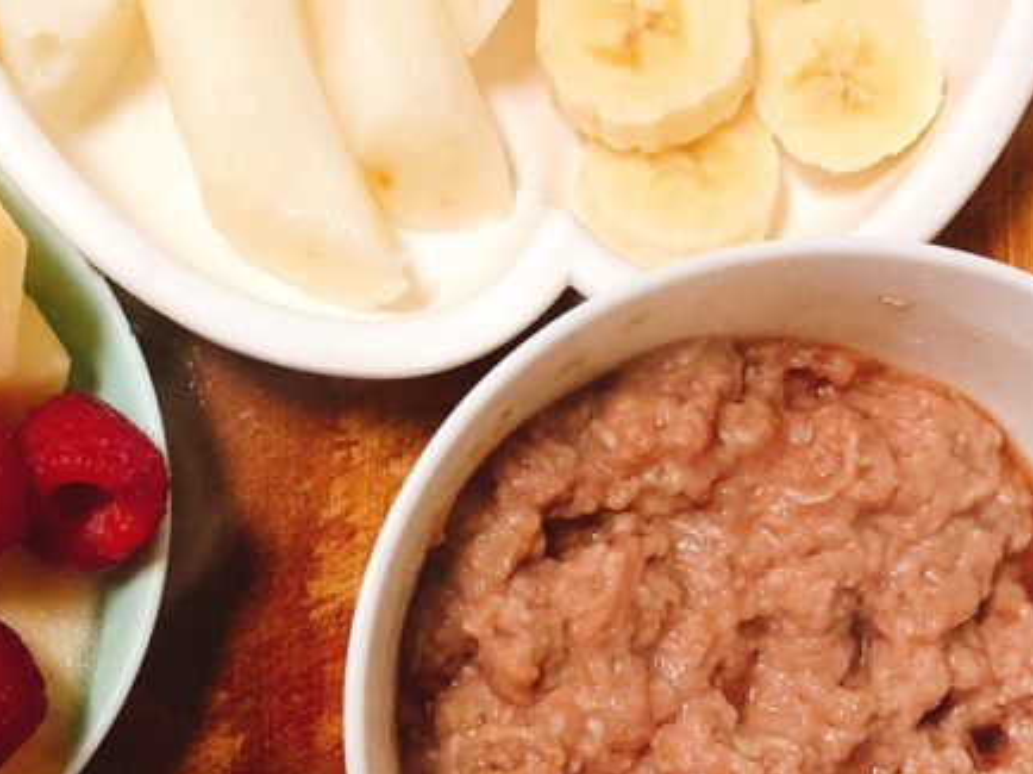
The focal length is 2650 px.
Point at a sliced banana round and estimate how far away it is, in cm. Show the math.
Position in the image: (681, 194)
Endpoints: (574, 213), (777, 175)
Apparent span = √((777 − 574)² + (213 − 175)²) = 207 px
Real span ≈ 2.8 cm
Depth = focal length × real span ÷ apparent span = 2650 × 2.8 ÷ 207 = 35.8 cm
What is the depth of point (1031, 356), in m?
0.337
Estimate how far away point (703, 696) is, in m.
0.333
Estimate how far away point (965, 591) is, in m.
0.337
